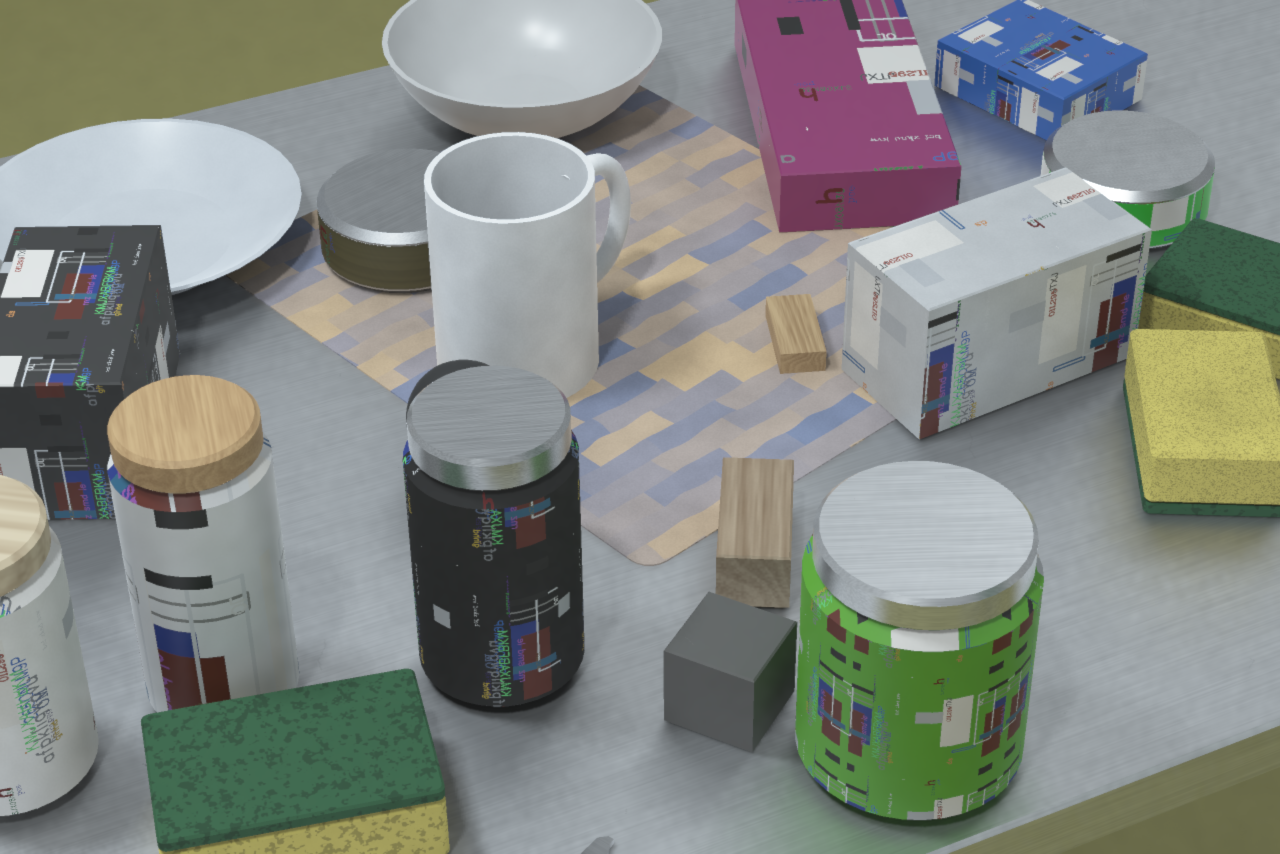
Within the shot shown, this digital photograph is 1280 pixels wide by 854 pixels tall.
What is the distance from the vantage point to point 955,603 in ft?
2.852

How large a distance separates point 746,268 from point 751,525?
231 millimetres

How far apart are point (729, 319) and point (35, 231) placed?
32.5cm

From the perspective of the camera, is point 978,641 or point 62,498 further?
point 62,498

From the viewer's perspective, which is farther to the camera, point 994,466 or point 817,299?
point 817,299

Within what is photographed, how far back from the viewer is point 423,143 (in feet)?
4.346

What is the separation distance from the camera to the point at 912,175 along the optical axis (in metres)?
1.238

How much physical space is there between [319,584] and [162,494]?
0.508 ft

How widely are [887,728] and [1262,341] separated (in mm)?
324

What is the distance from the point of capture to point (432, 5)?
1364 mm

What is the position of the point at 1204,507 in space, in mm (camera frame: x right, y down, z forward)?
(243, 35, 1073)

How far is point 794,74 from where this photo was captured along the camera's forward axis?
1.309 metres

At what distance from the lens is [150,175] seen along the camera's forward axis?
1.286 m

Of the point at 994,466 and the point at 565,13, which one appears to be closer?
the point at 994,466

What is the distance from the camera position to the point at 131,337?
106.1 centimetres

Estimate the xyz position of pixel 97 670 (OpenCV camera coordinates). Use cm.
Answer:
(-21.9, 9.8, 100.6)

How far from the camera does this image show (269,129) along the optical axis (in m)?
1.337
